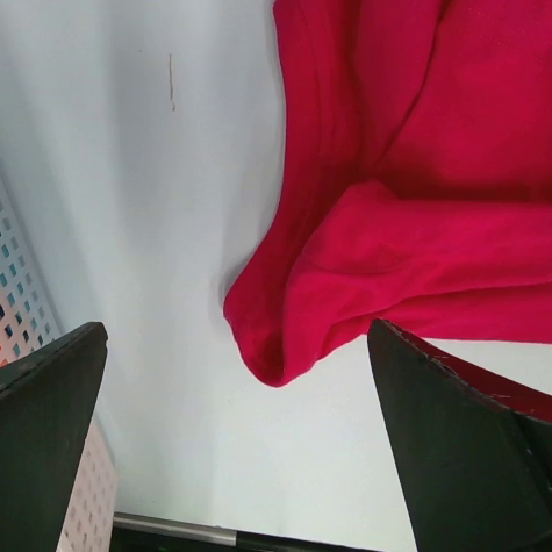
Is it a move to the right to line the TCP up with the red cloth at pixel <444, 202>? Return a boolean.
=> True
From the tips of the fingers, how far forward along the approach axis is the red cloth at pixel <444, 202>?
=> Around 6.4 cm to go.
